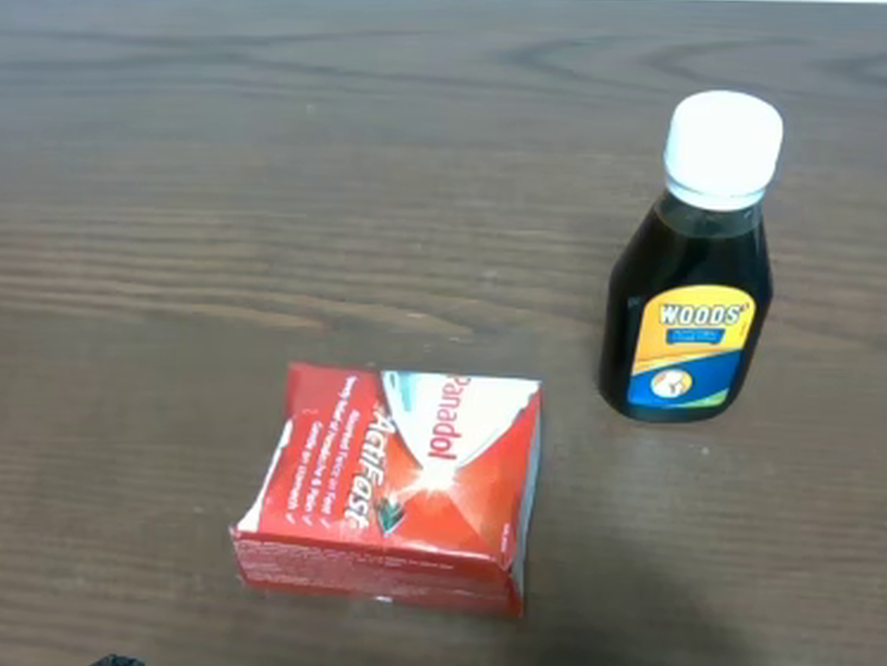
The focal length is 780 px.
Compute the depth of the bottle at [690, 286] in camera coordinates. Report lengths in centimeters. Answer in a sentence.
Seen from the camera, the bottle at [690, 286] lies at a depth of 23.4 centimeters.
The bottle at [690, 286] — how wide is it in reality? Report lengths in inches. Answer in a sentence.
A grasp on the bottle at [690, 286] requires a jaw opening of about 1.8 inches.
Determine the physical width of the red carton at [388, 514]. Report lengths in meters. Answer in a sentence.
Measured across, the red carton at [388, 514] comes to 0.077 meters.
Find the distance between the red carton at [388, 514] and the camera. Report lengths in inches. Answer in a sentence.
The red carton at [388, 514] is at a depth of 8.6 inches.
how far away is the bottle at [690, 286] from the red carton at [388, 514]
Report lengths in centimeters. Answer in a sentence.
Between the red carton at [388, 514] and the bottle at [690, 286], the distance is 11.3 centimeters.
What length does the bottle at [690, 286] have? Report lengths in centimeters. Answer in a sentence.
The estimate for the length of the bottle at [690, 286] is 11.2 centimeters.
